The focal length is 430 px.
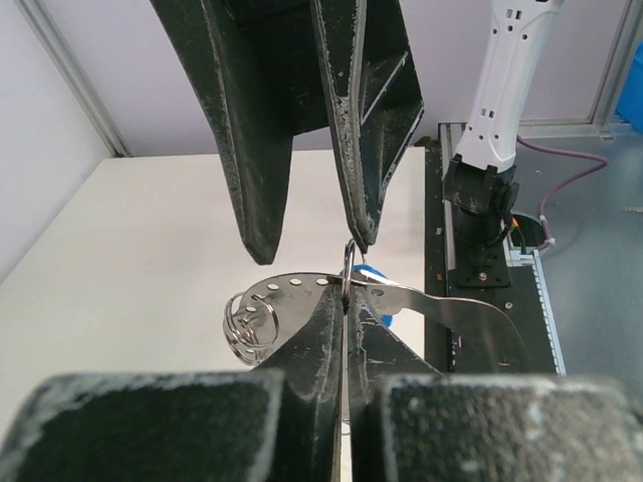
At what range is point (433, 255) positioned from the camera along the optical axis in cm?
64.3

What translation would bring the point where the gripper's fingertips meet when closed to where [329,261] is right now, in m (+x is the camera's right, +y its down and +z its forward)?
(0.004, 0.013, 0.517)

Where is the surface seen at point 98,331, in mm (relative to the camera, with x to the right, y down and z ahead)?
(-324, 133, 651)

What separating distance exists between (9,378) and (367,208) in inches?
27.36

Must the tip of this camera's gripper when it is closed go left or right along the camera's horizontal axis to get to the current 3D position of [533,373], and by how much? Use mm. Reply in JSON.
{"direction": "right", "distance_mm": 236}

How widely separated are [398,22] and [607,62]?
0.772m

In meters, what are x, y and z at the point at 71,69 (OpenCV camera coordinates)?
(-0.490, -0.338, 0.881)

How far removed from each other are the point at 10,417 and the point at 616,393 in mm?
724

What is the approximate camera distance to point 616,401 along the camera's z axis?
31mm

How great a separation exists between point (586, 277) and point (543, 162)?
0.856 ft

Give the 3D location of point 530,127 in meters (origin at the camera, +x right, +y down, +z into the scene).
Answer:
(0.408, -0.222, 0.812)

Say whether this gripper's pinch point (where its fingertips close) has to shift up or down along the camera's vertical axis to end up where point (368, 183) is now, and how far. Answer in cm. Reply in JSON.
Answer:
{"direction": "up", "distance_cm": 3.6}

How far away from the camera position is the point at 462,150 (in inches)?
20.80

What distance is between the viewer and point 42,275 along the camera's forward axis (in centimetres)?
75.7

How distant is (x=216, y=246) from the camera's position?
0.733 m

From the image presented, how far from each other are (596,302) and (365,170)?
53.9 cm

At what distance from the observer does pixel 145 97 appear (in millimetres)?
923

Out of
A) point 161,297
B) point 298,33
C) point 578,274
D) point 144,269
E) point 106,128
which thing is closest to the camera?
point 298,33

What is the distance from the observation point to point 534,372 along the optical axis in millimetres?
486

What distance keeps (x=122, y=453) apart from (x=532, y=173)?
0.803 m

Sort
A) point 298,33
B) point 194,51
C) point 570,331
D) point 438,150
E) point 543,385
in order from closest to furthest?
point 543,385 < point 194,51 < point 298,33 < point 570,331 < point 438,150

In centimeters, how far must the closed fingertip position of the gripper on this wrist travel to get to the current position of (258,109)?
7.3

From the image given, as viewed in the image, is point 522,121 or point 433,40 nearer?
point 433,40

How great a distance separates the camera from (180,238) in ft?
2.498

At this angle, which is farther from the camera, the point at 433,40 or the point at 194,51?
the point at 433,40

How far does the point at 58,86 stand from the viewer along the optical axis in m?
0.879
